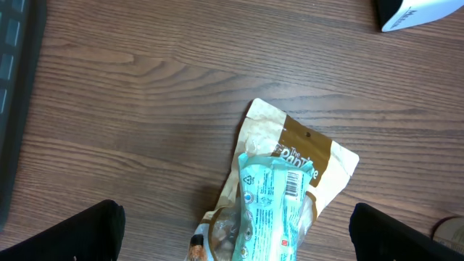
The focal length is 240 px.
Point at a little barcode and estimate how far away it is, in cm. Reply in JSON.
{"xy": [293, 176], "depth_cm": 24.4}
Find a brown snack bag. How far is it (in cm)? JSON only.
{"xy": [272, 136], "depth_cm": 26.2}
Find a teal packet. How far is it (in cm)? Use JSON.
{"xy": [274, 181], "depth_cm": 24.3}
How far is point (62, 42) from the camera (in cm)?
29.6
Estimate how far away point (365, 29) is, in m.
0.297
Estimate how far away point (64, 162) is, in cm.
29.8
